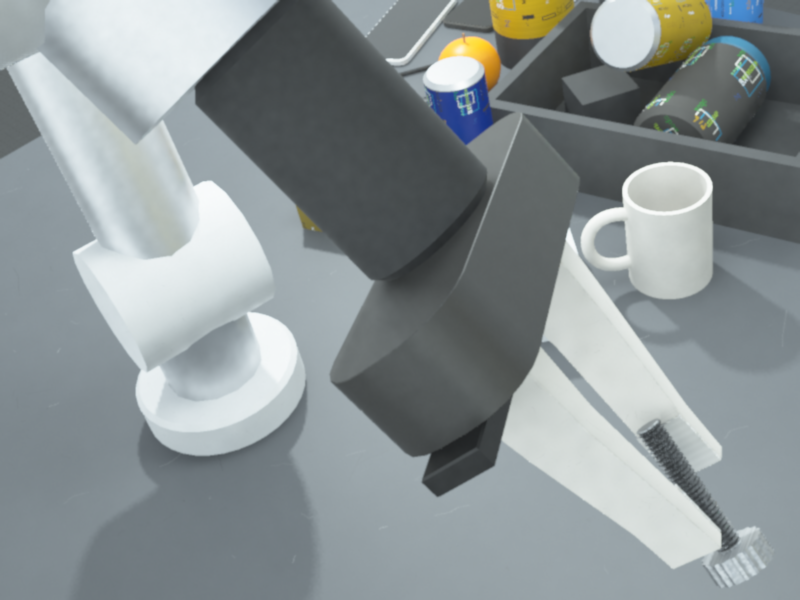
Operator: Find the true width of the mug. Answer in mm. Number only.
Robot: 96
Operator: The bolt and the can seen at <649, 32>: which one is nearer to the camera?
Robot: bolt
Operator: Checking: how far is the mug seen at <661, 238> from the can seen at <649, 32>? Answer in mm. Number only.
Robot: 207
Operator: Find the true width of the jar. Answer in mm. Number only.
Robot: 77
